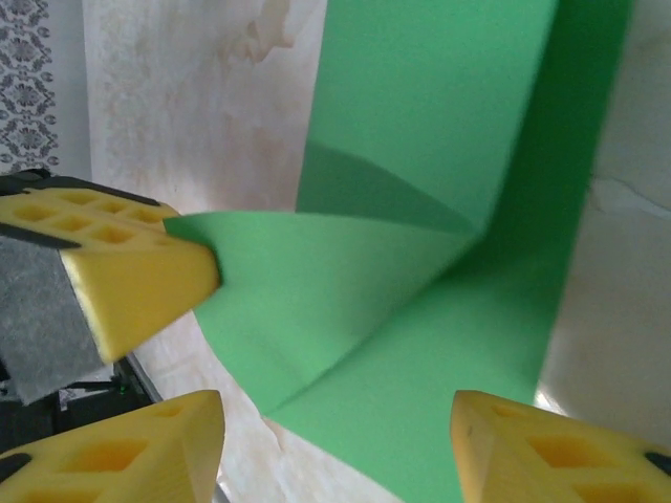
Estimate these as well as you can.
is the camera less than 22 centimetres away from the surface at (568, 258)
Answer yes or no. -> Yes
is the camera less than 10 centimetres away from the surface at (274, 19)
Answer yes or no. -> No
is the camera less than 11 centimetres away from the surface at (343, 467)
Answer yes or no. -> No
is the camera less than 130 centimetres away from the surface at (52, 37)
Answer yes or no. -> Yes
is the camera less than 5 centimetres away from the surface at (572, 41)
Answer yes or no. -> No
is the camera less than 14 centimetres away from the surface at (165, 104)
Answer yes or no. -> No
